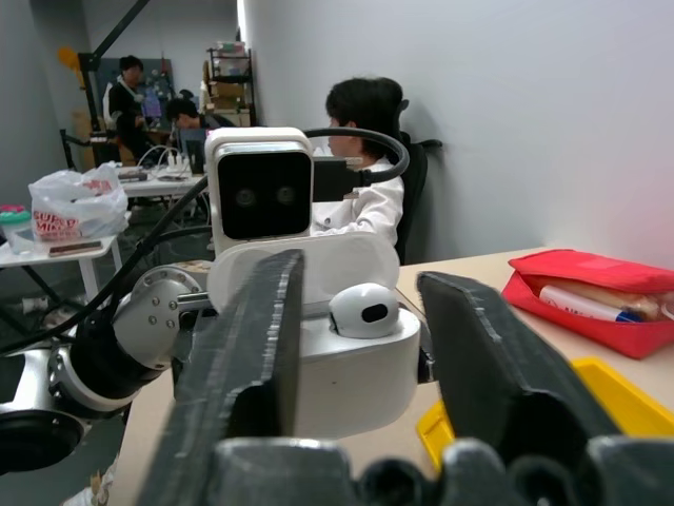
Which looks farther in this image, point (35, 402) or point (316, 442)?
point (35, 402)

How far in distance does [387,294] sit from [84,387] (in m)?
0.233

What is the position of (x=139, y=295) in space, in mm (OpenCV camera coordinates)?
(-116, 26, 249)

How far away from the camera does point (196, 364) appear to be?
61mm

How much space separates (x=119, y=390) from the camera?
0.270 m

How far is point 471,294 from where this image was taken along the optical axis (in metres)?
0.077

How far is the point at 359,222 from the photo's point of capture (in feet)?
3.700

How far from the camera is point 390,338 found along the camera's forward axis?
120mm

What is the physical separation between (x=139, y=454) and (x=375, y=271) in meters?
0.335

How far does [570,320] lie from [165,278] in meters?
0.550

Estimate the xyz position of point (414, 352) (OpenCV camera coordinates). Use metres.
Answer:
(0.025, 0.030, 0.124)

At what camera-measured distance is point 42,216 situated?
1.299 metres

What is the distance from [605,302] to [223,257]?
1.912ft

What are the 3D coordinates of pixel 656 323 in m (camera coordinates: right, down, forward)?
(0.414, 0.090, 0.524)

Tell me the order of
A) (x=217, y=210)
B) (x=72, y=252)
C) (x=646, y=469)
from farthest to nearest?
(x=72, y=252), (x=217, y=210), (x=646, y=469)

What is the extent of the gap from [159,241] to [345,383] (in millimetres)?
166

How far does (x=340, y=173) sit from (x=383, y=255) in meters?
0.064

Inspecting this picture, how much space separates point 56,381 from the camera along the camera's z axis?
0.857 ft

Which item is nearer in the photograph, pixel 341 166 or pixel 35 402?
pixel 341 166

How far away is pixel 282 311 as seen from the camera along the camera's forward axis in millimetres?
69

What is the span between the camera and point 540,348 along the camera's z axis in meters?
0.065

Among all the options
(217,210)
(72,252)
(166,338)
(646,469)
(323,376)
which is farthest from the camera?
(72,252)

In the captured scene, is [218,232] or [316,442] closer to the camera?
[316,442]
